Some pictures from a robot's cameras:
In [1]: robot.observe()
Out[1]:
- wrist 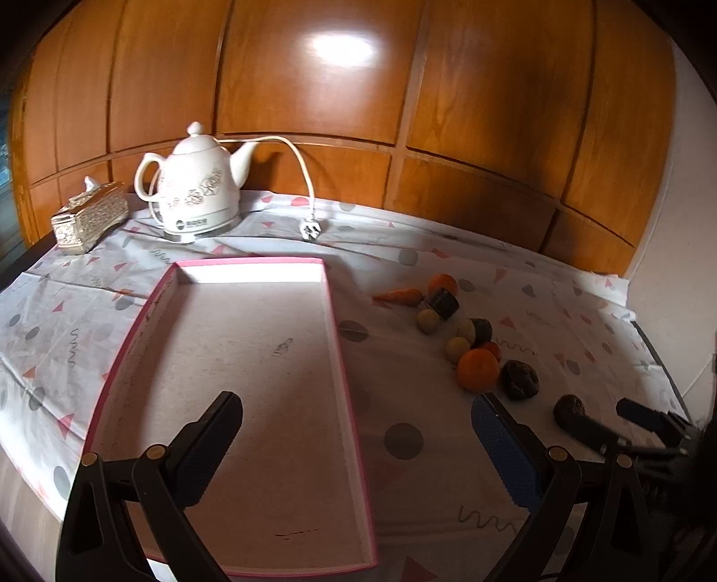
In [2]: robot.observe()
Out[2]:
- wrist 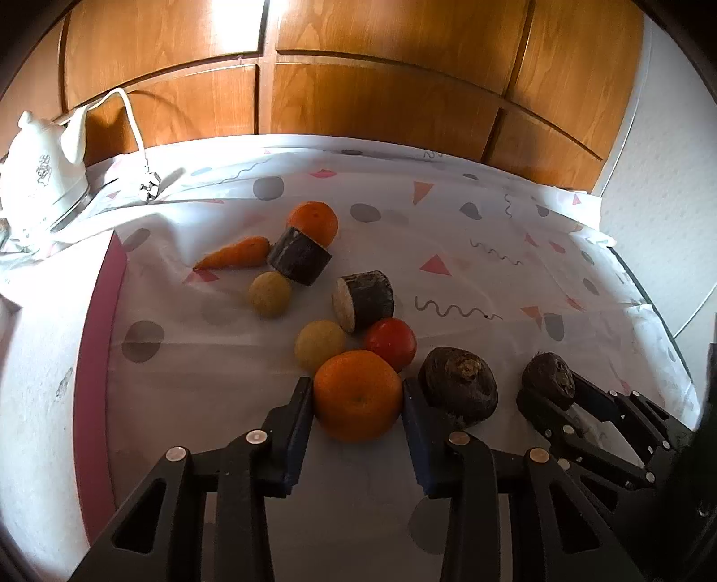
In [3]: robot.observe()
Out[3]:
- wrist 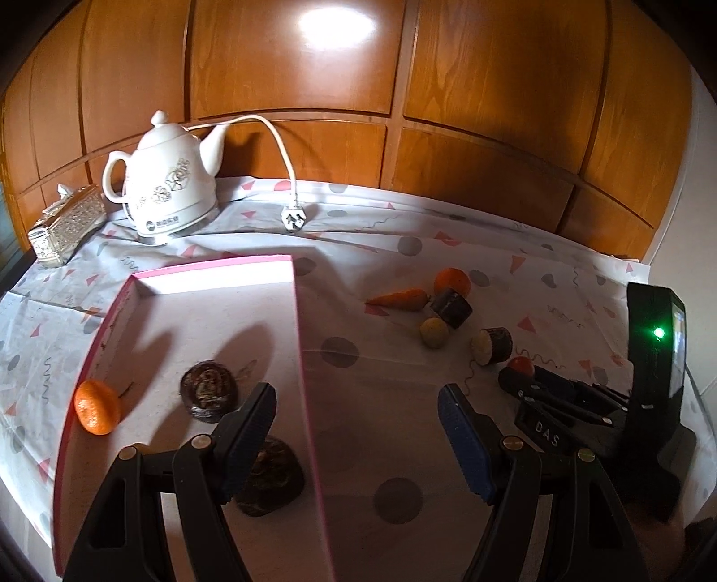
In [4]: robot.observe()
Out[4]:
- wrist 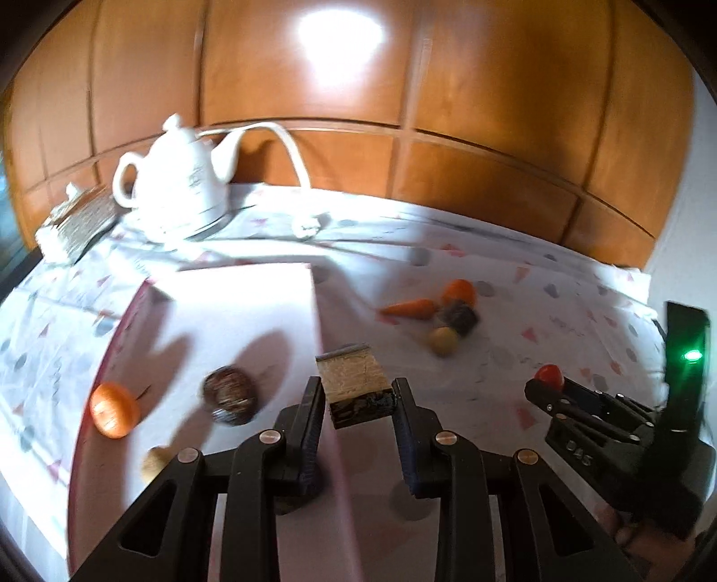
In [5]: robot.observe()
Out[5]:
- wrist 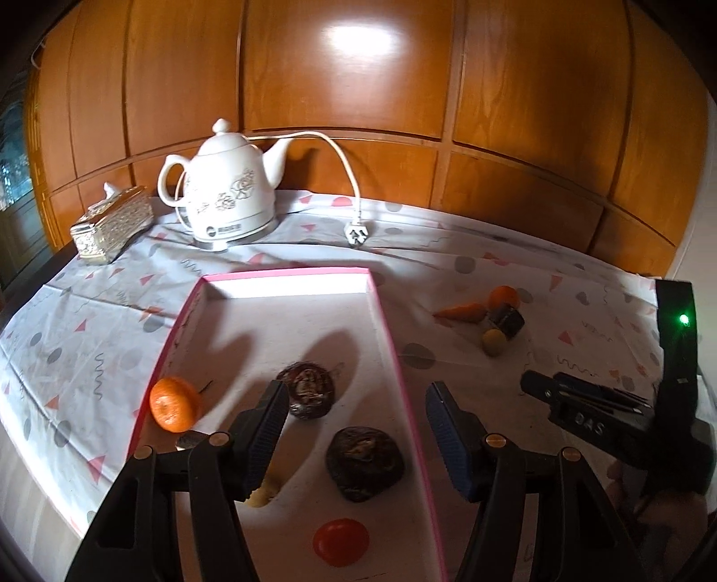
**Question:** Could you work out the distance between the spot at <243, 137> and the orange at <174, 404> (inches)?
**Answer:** Approx. 14.8 inches.

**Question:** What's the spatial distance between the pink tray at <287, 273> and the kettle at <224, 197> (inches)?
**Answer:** Approx. 6.8 inches.

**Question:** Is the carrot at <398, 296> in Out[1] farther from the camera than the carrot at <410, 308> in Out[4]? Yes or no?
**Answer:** Yes.

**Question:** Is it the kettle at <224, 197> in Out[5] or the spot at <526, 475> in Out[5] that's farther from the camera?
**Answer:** The kettle at <224, 197> in Out[5].

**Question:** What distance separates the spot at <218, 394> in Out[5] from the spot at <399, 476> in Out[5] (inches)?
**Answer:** Approx. 5.8 inches.

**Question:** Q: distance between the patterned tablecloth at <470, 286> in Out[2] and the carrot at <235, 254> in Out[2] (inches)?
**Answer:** Approx. 7.2 inches.

